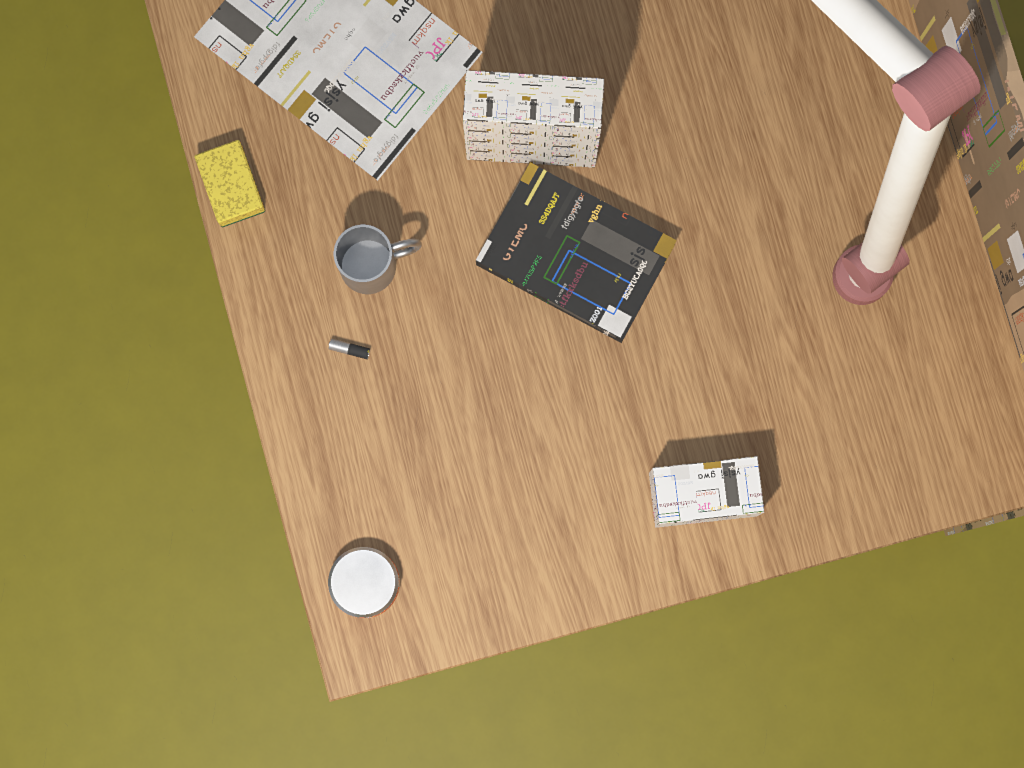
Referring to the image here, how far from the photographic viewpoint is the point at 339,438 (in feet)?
8.462

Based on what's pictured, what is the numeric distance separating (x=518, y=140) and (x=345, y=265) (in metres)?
0.275

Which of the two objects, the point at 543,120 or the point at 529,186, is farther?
the point at 529,186

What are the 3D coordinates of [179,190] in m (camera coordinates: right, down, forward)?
(-0.531, -0.309, 3.357)

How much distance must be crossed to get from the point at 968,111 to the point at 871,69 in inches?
6.56

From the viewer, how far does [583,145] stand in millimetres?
2509

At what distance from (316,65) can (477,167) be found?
0.241 m

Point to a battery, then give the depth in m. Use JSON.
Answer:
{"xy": [349, 349], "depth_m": 2.579}

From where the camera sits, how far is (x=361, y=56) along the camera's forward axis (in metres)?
2.639

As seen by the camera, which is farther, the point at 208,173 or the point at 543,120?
the point at 208,173

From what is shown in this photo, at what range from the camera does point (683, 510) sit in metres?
2.487

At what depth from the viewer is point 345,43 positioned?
2641mm

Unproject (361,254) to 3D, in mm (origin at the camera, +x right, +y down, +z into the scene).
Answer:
(-187, -161, 2604)

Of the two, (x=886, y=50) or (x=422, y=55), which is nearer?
(x=886, y=50)

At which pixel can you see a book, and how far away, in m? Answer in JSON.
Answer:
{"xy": [575, 252], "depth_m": 2.576}

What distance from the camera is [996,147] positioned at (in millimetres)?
2444

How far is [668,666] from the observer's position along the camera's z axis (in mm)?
3261

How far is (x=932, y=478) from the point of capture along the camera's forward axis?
257.1 centimetres

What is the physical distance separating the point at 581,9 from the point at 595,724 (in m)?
1.168
